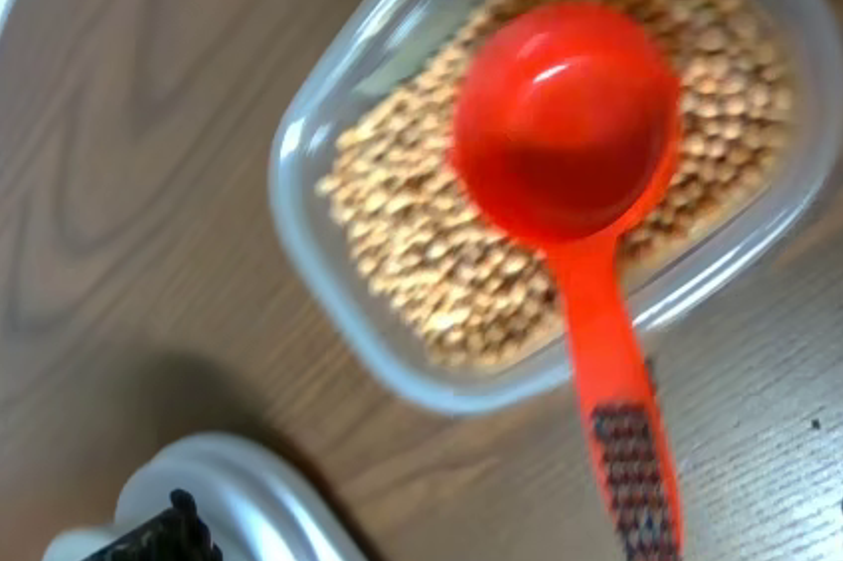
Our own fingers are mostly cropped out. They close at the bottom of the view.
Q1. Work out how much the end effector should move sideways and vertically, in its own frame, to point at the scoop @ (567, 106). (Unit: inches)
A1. Shift 0.6 inches right and 1.8 inches up.

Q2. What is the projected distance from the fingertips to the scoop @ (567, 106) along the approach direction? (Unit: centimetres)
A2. 11.5 centimetres in the pointing direction.

